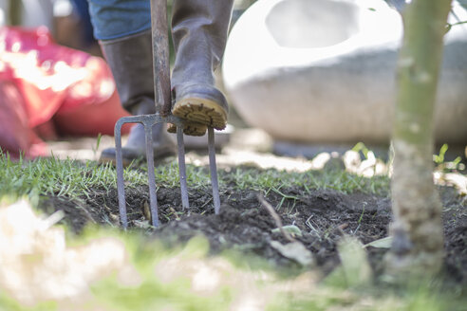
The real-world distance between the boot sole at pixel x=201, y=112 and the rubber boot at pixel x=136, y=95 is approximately 44 cm.
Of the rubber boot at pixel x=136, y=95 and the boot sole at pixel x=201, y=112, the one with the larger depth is the rubber boot.
